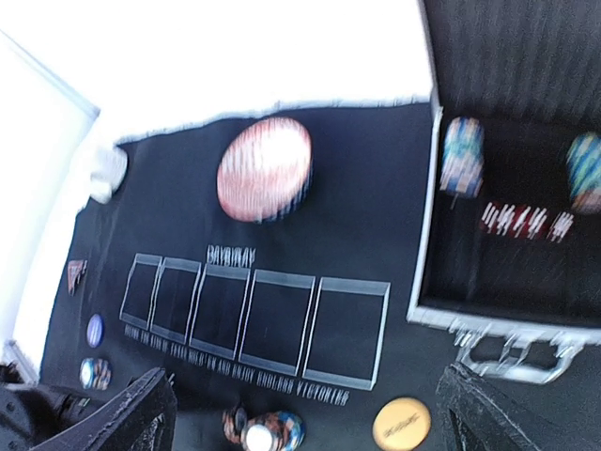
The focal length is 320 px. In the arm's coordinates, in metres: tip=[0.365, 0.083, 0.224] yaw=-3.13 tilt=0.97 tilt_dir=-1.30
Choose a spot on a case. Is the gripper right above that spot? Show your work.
Case: pixel (516, 63)
Spot straight below the gripper: (385, 376)
Gap right in the picture ~ 0.164 m
Gap up in the picture ~ 0.210 m
Picture right, in the arm's axes = (cos(yaw), sin(yaw)) = (cos(-3.13), sin(-3.13)) = (-1.000, -0.012)
Picture up, in the arm's axes = (-sin(yaw), cos(yaw)) = (0.012, -1.000)
Move = gap right * picture right + gap up * picture up = 0.164 * (-1.000, -0.012) + 0.210 * (0.012, -1.000) = (-0.161, -0.212) m
Target = tip + move = (0.365, 0.083) + (-0.161, -0.212) = (0.204, -0.129) m
Distance to move = sqrt((-0.161)**2 + (-0.212)**2) = 0.266 m
Lined up (within 0.02 m)? 0.266 >= 0.02, so no
